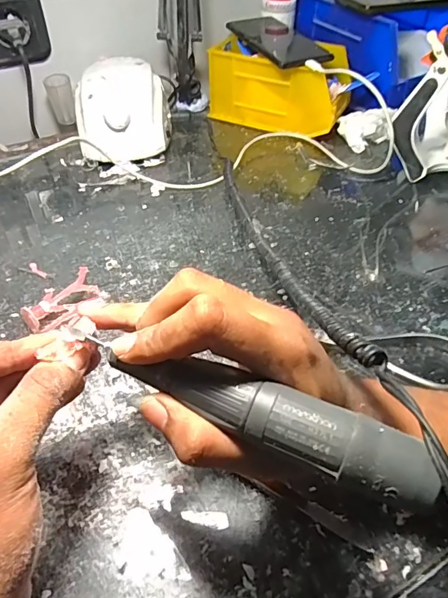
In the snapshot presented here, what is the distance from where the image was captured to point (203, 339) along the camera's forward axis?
0.177 m

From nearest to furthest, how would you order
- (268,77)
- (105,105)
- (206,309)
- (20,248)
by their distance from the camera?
1. (206,309)
2. (20,248)
3. (105,105)
4. (268,77)

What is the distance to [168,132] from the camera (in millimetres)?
562

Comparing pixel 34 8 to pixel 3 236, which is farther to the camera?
pixel 34 8

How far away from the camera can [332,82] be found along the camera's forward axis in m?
0.582

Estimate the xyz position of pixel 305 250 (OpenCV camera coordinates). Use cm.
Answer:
(7.8, -4.6, 43.7)

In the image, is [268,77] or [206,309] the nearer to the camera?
[206,309]

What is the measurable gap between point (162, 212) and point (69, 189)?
11.2 centimetres

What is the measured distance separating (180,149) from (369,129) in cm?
23.6

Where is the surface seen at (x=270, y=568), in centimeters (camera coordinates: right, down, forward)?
(2.5, 14.6, 24.7)

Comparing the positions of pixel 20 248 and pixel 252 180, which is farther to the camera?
pixel 252 180

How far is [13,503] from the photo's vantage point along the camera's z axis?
0.178 m

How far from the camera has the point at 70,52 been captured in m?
0.570

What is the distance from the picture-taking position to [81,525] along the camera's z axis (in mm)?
260

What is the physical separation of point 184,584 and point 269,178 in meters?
0.414

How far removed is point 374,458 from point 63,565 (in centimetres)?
18.3

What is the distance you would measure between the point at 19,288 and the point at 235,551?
27.4 centimetres

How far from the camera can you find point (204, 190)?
0.506 meters

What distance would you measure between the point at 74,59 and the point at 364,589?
62.2cm

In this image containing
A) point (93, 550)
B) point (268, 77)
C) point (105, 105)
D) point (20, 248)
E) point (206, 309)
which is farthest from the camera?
point (268, 77)

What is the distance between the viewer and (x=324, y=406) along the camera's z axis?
0.187m

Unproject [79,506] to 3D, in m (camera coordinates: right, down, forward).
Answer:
(-0.085, 0.121, 0.267)

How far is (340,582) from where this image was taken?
0.798ft
